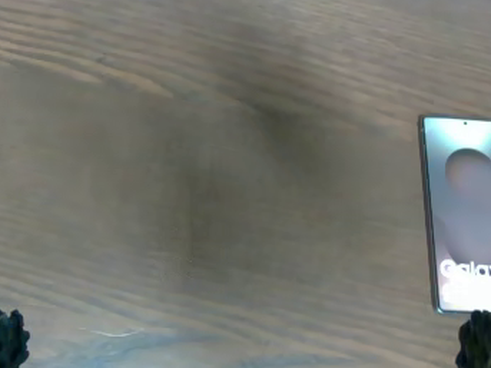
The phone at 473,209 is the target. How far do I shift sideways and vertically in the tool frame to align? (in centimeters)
18.9 centimeters to the right, 12.1 centimeters down
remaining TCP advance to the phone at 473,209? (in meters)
0.259 meters
